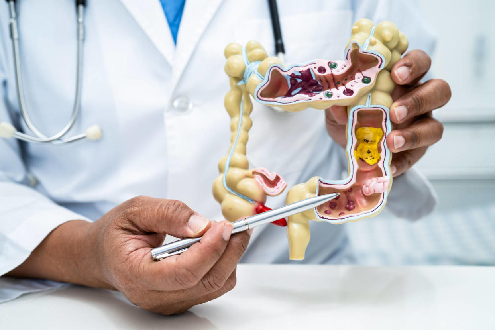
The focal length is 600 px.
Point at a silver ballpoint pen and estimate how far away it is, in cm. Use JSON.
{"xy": [245, 223], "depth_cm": 39.7}
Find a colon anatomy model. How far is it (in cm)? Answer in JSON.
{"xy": [314, 92], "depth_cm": 44.0}
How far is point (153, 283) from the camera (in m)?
0.391
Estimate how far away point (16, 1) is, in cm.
55.0
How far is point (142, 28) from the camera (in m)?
0.537
